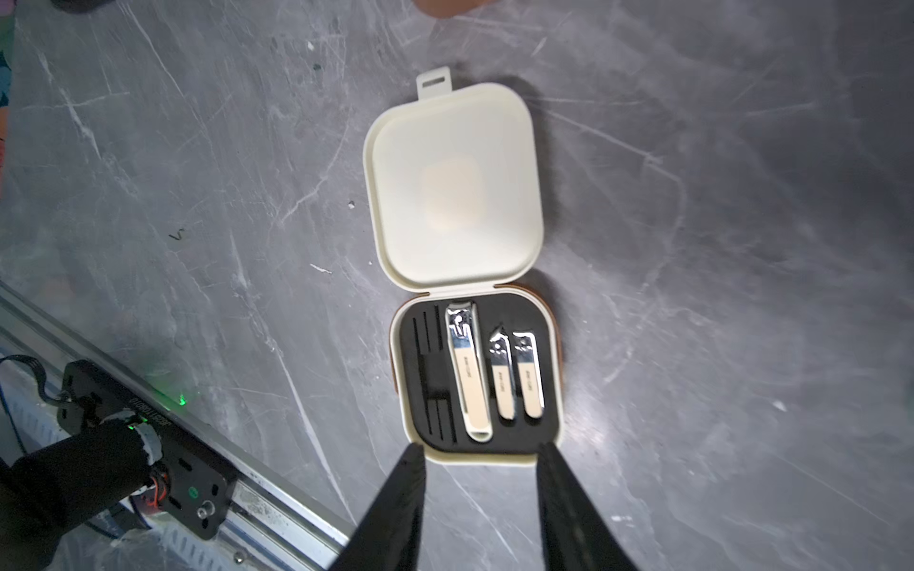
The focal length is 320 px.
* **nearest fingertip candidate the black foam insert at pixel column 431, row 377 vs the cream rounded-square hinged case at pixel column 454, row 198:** The black foam insert
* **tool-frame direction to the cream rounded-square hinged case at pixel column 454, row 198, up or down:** Up
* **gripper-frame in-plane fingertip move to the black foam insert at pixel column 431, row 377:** Left by 0.9 inches / down by 2.5 inches
